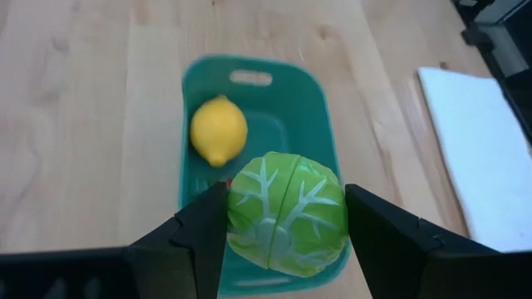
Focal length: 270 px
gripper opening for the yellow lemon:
0.05 metres
